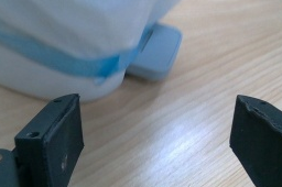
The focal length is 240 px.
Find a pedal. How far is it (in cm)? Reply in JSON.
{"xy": [156, 51], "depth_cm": 20.3}
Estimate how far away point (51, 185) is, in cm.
7.4
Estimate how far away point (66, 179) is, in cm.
8.6
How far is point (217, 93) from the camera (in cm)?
23.0
